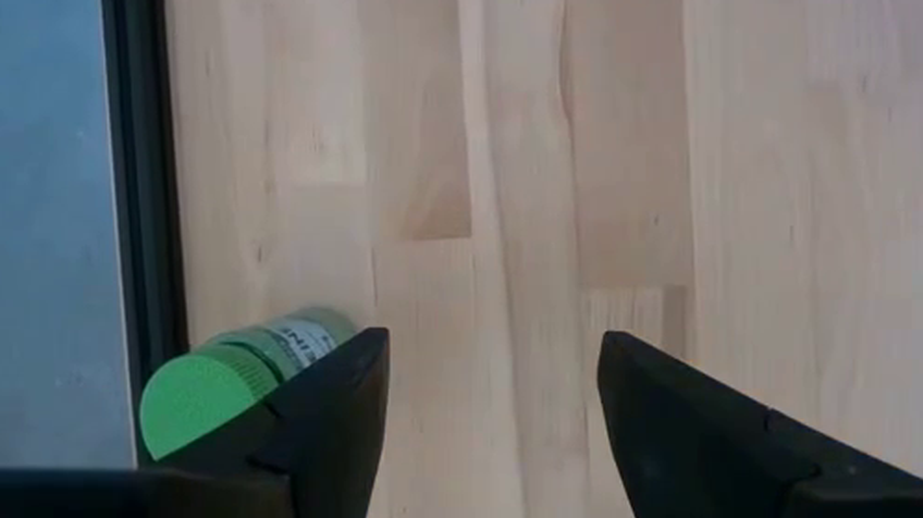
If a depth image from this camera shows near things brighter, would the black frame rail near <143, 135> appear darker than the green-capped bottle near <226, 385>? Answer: yes
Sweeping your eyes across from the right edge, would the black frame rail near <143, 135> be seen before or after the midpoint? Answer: after
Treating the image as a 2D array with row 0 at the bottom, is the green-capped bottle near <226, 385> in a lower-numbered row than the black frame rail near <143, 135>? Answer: yes
